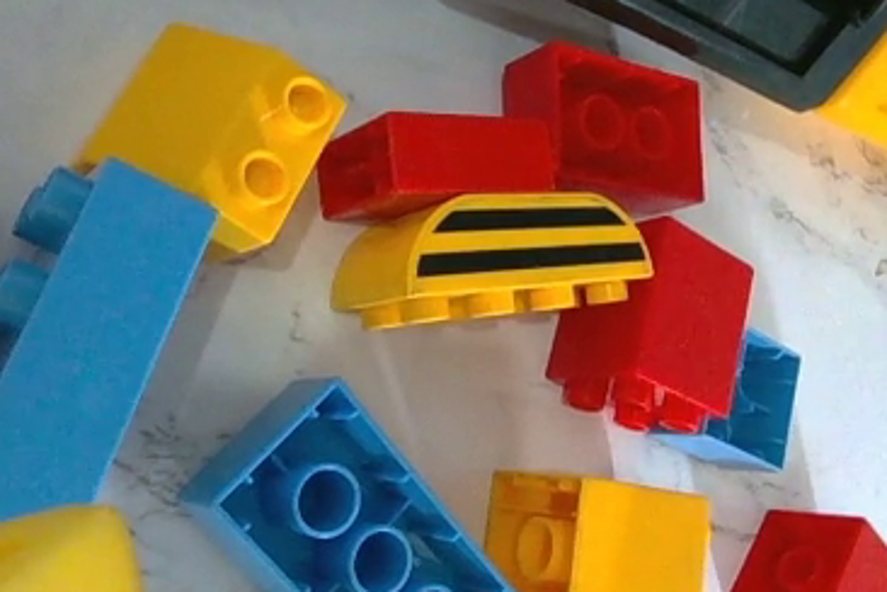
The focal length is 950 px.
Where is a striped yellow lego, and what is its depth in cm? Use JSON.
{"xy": [483, 255], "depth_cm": 18.4}
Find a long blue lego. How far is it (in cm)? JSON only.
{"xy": [316, 505], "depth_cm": 17.4}
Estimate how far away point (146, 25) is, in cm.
18.2
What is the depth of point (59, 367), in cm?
13.7
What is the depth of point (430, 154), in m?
0.181
